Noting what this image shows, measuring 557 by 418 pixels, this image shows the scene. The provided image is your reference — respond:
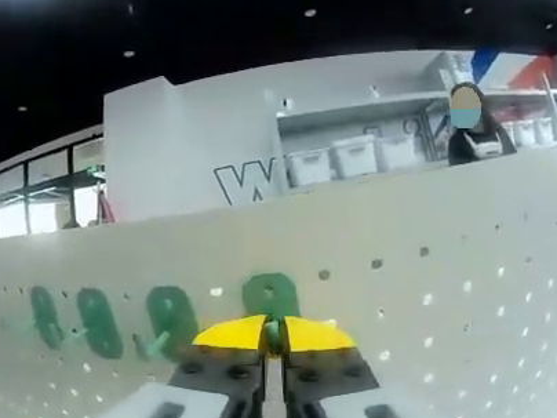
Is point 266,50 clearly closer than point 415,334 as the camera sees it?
No

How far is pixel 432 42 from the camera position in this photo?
2538 millimetres

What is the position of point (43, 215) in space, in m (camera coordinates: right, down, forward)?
(-3.444, 0.202, 3.278)

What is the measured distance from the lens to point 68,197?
129.82 inches

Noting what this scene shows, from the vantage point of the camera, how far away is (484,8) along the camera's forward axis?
190.6 centimetres

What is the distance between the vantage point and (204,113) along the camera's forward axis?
2674 millimetres

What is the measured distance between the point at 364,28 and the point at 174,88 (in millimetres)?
2003

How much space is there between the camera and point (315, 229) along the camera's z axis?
0.440 ft

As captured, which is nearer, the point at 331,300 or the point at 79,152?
the point at 331,300

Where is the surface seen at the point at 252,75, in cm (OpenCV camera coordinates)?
(-25.0, -132.1, 267.6)

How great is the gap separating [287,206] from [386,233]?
0.049 m

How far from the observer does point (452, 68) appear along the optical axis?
2072 mm

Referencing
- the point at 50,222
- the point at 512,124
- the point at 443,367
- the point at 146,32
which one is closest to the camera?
the point at 443,367

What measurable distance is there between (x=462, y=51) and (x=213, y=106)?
304.0 centimetres

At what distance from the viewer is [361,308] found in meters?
0.133

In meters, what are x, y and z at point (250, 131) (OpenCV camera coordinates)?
(-0.264, -0.724, 2.673)

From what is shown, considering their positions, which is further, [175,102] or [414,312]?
[175,102]

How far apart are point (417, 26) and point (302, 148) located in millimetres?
1767

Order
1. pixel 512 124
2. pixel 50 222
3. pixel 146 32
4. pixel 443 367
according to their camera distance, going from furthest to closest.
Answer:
pixel 50 222 → pixel 512 124 → pixel 146 32 → pixel 443 367

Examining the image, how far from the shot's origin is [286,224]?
0.441ft

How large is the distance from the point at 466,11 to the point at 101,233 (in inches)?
132.92

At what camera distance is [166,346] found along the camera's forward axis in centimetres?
13.5

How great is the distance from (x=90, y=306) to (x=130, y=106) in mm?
2955
